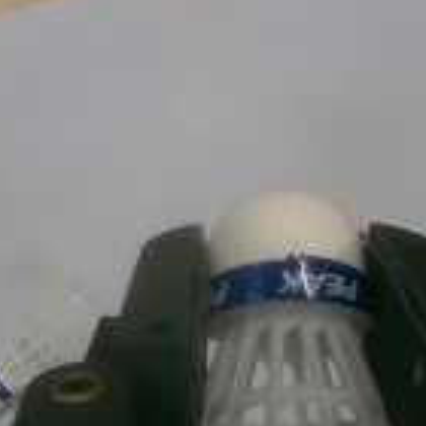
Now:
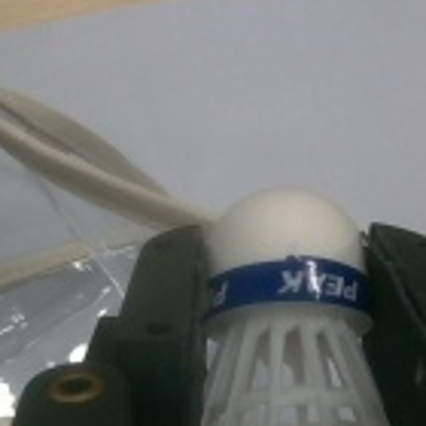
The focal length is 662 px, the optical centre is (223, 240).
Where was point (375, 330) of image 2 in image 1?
on the gripper
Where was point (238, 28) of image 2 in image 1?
out of view
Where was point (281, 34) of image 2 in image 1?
[16, 74]
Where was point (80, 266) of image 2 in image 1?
out of view
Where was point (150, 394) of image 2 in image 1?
on the gripper
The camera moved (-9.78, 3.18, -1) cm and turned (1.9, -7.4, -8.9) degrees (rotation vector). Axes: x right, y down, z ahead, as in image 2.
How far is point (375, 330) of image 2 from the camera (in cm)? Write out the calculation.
Same point in image 1: it moves with the camera, so can't triangulate
Estimated depth ≈ 9.5 cm
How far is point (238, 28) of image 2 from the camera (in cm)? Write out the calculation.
Same point in image 1: out of view, so can't triangulate
Estimated depth ≈ 43.4 cm
